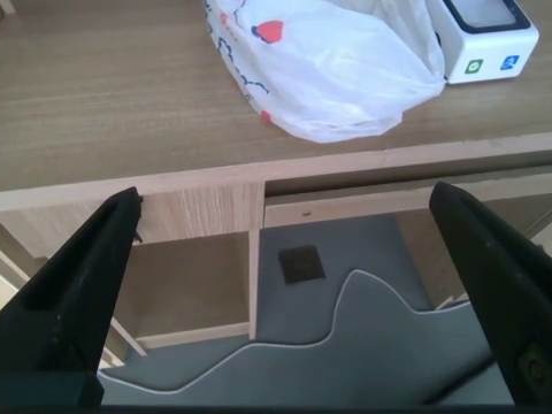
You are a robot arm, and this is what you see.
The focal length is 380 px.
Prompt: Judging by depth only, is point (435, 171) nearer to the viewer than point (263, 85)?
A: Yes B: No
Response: B

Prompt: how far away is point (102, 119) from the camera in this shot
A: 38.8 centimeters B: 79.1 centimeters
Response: A

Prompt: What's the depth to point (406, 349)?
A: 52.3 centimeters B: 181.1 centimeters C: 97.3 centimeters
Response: C

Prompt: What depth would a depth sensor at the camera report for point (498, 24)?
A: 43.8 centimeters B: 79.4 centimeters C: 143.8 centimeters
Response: A

